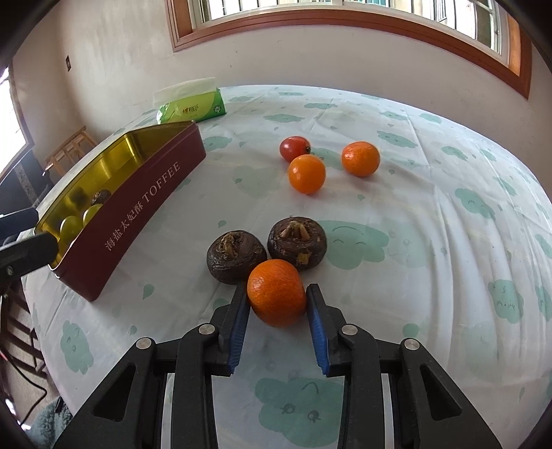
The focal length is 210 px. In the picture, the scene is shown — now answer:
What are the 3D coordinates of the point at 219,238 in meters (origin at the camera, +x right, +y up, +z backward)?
(-0.038, -0.003, -0.139)

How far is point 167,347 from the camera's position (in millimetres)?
68

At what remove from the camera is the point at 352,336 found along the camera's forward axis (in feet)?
0.234

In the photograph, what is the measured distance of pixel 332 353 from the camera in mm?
67

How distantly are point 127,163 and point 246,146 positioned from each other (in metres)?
0.219

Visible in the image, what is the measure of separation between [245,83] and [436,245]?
910 millimetres

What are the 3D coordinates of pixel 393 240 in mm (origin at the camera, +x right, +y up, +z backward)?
(93, -5, -152)

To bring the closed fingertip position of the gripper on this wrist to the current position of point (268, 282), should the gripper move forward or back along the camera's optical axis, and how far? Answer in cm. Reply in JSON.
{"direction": "back", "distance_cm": 3.1}

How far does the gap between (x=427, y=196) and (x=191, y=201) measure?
24.5 cm

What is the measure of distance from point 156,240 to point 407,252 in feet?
0.705

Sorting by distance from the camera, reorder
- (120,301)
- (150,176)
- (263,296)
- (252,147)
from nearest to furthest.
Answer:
1. (263,296)
2. (120,301)
3. (150,176)
4. (252,147)

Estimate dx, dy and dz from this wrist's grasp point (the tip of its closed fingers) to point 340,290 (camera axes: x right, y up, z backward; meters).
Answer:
(0.041, 0.000, -0.003)

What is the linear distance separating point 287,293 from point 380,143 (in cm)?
25.9

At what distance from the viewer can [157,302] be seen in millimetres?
134

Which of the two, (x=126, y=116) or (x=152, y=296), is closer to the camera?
(x=152, y=296)

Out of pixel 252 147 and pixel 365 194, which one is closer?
pixel 365 194

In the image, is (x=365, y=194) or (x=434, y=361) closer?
(x=434, y=361)

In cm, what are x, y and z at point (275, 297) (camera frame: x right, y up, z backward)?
(0.0, -3.0, -9.6)

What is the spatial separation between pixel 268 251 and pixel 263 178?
0.091 metres

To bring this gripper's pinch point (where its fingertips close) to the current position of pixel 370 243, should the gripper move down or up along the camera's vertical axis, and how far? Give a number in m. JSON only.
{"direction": "up", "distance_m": 0.029}

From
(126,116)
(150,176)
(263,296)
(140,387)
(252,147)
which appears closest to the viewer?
(140,387)

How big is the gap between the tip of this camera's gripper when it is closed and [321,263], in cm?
3.8

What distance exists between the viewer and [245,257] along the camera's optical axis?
0.127 metres

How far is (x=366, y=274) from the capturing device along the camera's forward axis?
0.137 meters

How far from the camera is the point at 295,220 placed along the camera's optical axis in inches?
5.59

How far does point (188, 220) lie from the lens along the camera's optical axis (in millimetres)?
185

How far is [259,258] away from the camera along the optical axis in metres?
0.132
